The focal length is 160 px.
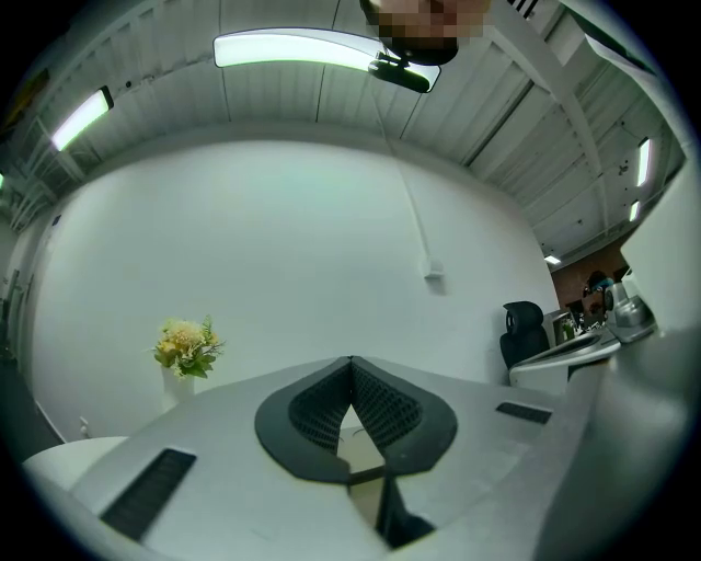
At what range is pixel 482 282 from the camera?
0.762m

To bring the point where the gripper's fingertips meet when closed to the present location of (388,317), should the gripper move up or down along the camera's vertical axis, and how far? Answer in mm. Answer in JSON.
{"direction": "down", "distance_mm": 90}

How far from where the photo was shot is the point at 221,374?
40.2 centimetres

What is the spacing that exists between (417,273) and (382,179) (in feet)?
1.951

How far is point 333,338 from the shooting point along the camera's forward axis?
0.519 metres

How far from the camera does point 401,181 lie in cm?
89.9

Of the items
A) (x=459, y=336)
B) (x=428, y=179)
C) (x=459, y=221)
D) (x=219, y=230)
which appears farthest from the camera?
(x=428, y=179)

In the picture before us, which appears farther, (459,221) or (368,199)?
(459,221)

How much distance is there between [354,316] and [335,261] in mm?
214

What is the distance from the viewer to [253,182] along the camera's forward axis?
0.676 meters

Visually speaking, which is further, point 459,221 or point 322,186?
point 459,221

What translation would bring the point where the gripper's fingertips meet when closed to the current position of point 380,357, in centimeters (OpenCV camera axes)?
(9.8, 22.0, 41.5)

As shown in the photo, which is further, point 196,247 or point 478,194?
point 478,194

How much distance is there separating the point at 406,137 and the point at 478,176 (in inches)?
34.16

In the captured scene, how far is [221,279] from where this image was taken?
1.646 feet

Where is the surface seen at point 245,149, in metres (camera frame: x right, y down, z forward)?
(-0.634, -0.789, 0.758)

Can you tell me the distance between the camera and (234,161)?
0.707 metres

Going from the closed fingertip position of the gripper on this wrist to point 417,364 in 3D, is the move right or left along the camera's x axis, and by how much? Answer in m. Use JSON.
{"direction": "right", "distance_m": 0.244}

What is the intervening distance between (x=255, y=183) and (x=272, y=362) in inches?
31.01

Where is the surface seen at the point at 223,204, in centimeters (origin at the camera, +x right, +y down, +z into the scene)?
(-56.7, -33.3, 60.3)

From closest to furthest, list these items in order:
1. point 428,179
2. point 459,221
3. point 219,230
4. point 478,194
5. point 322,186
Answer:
point 219,230, point 322,186, point 459,221, point 428,179, point 478,194

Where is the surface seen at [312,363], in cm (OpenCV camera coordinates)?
(-11.5, 26.9, 47.8)

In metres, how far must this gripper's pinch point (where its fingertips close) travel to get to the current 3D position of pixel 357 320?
0.455

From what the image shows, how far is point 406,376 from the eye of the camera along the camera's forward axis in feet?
1.644

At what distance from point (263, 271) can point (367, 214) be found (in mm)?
511

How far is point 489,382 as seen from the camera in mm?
558

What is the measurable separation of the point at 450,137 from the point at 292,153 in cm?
142.7
